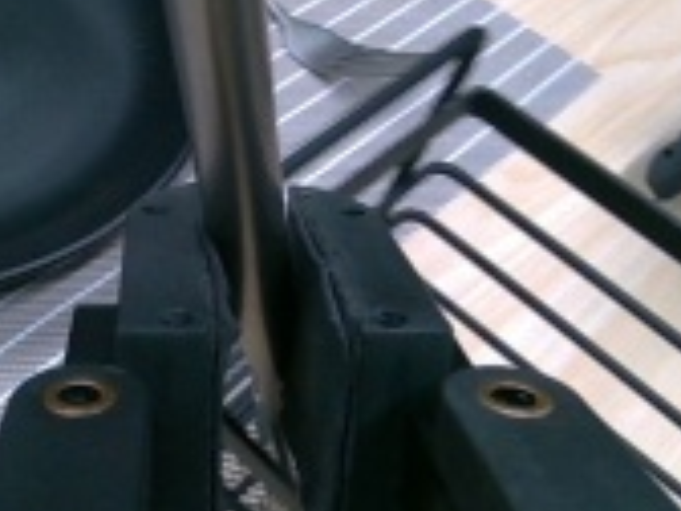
(1) How far into the scene is pixel (x=103, y=419), counting from the camera, in m? Answer in JSON.
Solution: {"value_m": 0.066}
(2) Depth reading at the fork at (x=330, y=38), in m? Answer in JSON.
Solution: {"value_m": 0.349}
(3) What distance is pixel (x=504, y=54) from the camera at, in m? Answer in JSON.
Solution: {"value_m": 0.369}
(4) Find the real distance, not the image one, between pixel (x=658, y=62) and the fork at (x=330, y=38). Report lengths in m. Answer in JSON.
Solution: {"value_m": 0.138}
